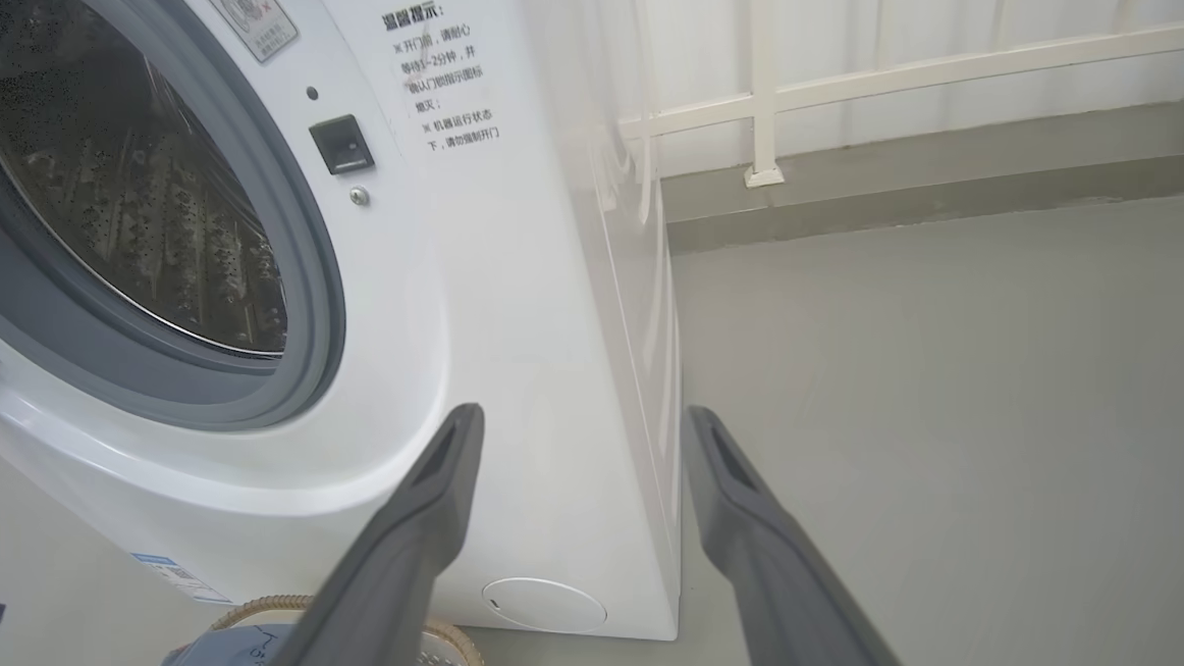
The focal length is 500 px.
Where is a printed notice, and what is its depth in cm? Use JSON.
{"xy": [433, 41], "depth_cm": 16.7}
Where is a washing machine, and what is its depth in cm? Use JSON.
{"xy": [288, 204], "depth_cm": 23.7}
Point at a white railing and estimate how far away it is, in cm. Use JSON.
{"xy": [1009, 59], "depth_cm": 81.2}
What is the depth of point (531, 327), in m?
0.238
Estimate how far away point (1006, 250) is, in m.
0.773
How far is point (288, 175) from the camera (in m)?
0.231
